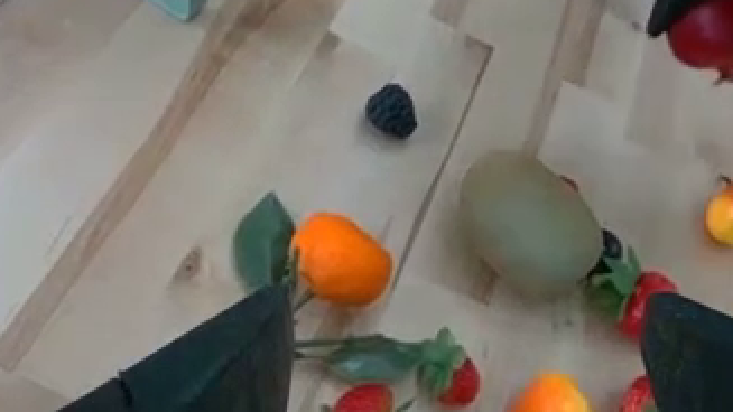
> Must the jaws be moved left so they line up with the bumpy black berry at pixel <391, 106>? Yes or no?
Yes.
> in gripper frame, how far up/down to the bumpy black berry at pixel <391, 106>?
Shift 2.6 cm down.
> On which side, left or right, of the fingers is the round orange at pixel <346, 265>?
The round orange at pixel <346, 265>? left.
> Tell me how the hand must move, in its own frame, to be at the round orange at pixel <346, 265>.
The gripper should go 3.4 cm left, 6.9 cm down and 16.2 cm forward.
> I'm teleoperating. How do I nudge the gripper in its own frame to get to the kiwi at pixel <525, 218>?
The fingertips will meet the kiwi at pixel <525, 218> after a gripper-frame move of 4.1 cm right, 6.2 cm down and 19.6 cm forward.
